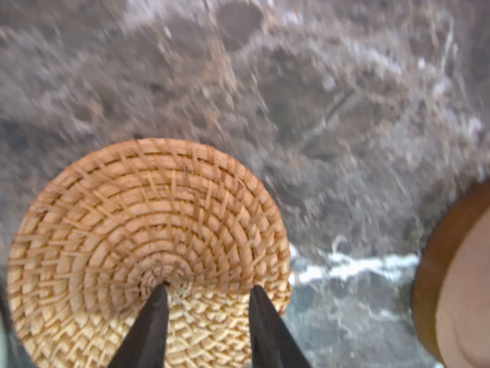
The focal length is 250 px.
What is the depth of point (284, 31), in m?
0.090
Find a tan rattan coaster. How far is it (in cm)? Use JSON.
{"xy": [155, 211], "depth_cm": 9.0}
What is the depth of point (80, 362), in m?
0.096
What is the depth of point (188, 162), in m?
0.089
